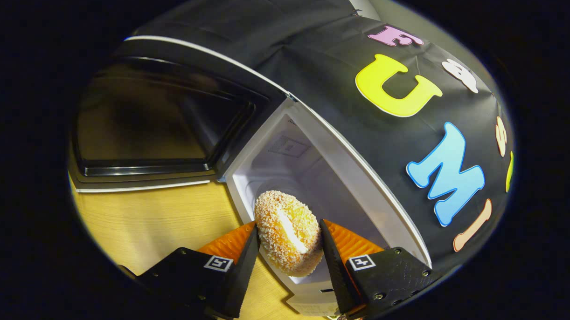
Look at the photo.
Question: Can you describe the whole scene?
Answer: Seen through a round wide-angle lens, a gripper with black and orange fingers holds a bread-like item at the opening of a box with a light grey interior. The box's dark door stands open over a light wooden surface. Colourful cut-out letters are stuck on a black covering beside it.

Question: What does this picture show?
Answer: A gripper holds a crumb-coated bun in front of an open microwave-like box with a pale interior.

Question: closer to camera: the spot at (205, 241) or the crumb-coated oval bun seen at (288, 232)?
Answer: The crumb-coated oval bun seen at (288, 232)

Question: what is distance between the spot at (296, 248) and the crumb-coated oval bun seen at (288, 232)
[cm]
Answer: About 1.6 centimetres

Question: Quick one: depth of the spot at (296, 248) in cm?
Answer: About 9.5 centimetres

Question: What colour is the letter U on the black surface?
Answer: Yellow with a pale edge.

Question: What distance is the spot at (243, 81) from the camera at in cm?
Answer: About 13.3 centimetres

